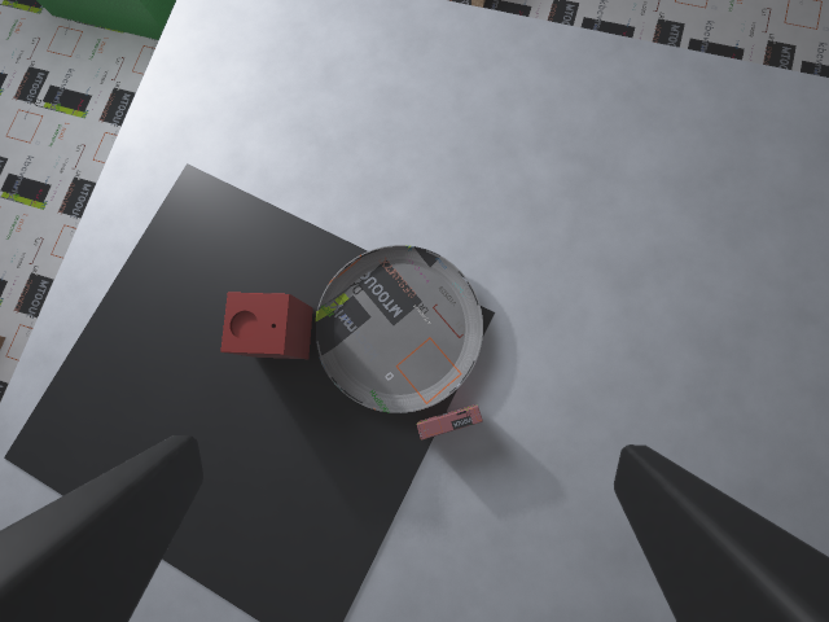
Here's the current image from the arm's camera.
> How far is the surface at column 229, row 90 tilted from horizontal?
0°.
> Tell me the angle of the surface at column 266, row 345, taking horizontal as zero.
0°.
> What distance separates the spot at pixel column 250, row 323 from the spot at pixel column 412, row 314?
17 cm.
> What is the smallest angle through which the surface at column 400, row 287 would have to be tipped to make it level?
0°.
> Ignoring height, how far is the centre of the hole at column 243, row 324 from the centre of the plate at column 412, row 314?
14 cm.
